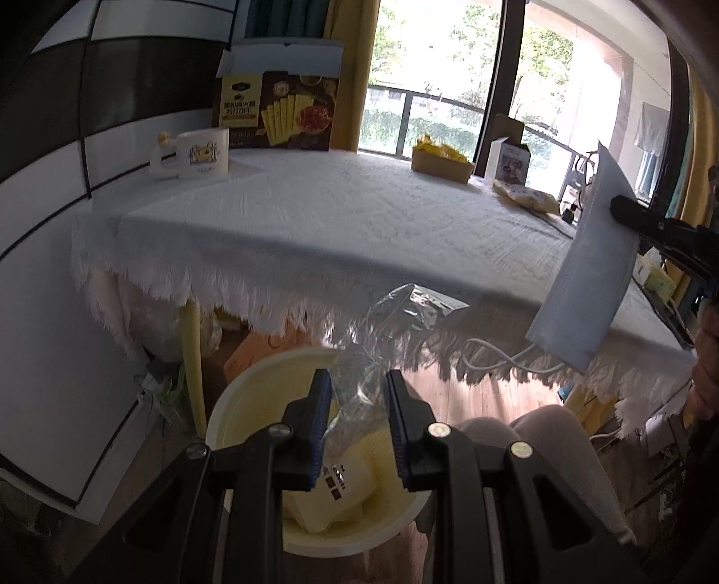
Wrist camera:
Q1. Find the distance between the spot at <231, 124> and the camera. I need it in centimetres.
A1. 55.5 cm.

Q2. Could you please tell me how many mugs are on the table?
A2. One mug

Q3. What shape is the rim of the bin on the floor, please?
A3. Round

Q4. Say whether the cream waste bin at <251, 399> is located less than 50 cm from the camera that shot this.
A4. Yes.

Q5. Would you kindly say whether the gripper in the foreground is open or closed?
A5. Partly open

